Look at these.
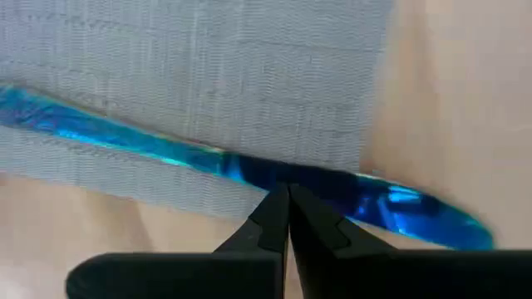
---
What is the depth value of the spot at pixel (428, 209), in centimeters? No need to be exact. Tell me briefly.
11 cm, roughly.

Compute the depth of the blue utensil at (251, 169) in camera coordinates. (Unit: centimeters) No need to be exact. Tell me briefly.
Roughly 12 cm.

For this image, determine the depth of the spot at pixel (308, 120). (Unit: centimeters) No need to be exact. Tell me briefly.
About 11 cm from the camera.

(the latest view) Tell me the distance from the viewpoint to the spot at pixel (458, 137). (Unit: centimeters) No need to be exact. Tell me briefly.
The camera is 10 cm from the spot at pixel (458, 137).

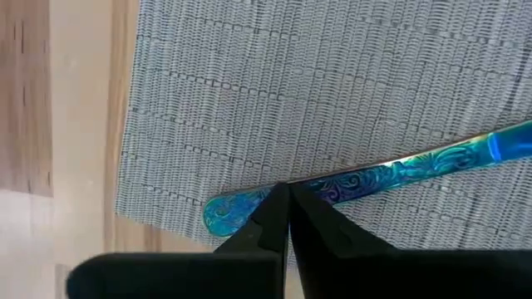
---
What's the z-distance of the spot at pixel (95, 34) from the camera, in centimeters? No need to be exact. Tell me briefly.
I'd estimate 13 cm.

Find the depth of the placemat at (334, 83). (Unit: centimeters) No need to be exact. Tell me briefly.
The depth is 11 cm.

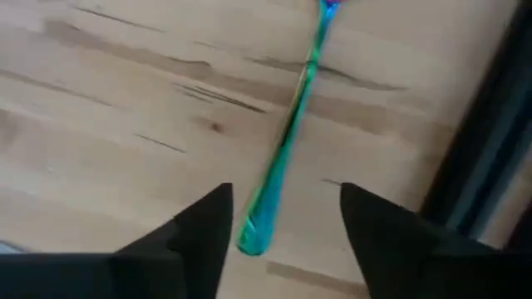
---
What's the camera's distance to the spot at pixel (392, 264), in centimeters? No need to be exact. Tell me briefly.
That's 7 cm.

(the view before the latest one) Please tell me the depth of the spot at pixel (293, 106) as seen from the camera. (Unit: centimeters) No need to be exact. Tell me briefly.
The depth is 11 cm.

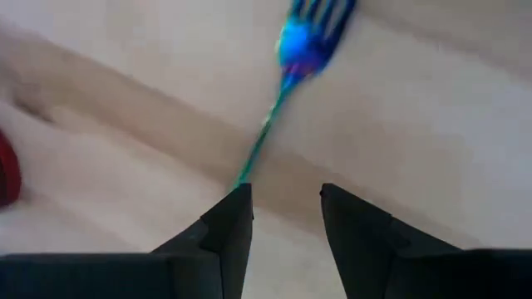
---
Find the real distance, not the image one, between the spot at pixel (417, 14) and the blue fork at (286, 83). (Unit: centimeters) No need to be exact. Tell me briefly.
Close to 6 cm.

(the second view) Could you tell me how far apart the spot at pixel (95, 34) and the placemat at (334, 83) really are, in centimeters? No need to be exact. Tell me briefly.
approx 11 cm

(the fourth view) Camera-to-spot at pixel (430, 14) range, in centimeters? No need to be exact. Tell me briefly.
10 cm, roughly.

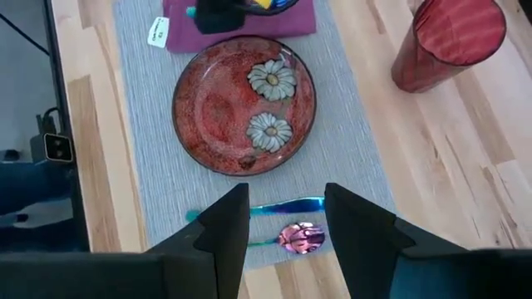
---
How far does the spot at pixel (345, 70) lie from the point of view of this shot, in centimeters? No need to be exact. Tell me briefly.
The depth is 41 cm.

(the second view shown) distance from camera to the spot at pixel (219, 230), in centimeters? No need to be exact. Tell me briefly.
12 cm, roughly.

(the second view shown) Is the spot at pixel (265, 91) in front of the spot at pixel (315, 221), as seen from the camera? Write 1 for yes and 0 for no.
0

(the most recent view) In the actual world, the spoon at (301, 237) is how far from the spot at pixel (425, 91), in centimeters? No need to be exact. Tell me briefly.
Roughly 27 cm.

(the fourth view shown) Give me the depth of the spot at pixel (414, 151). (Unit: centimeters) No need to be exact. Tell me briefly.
Approximately 11 cm.

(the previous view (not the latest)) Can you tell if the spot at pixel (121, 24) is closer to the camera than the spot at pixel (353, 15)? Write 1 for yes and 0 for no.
0

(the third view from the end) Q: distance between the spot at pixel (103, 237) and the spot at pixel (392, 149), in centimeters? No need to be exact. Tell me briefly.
Somewhere around 17 cm.

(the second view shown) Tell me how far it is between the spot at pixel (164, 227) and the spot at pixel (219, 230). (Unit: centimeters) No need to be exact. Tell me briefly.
Straight line: 3 cm.

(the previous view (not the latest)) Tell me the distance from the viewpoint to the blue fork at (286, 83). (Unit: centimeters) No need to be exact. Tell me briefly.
About 12 cm.

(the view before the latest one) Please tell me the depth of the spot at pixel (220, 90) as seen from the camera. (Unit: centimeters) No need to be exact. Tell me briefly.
12 cm from the camera.

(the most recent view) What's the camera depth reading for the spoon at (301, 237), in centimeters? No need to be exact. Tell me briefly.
The depth is 37 cm.

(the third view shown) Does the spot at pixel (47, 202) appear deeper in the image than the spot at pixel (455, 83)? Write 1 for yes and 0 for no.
1

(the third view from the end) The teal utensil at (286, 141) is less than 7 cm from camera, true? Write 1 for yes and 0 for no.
0

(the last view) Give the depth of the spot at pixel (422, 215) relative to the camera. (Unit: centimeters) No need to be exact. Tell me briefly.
The depth is 36 cm.

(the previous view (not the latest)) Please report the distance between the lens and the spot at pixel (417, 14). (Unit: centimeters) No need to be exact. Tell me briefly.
The camera is 10 cm from the spot at pixel (417, 14).

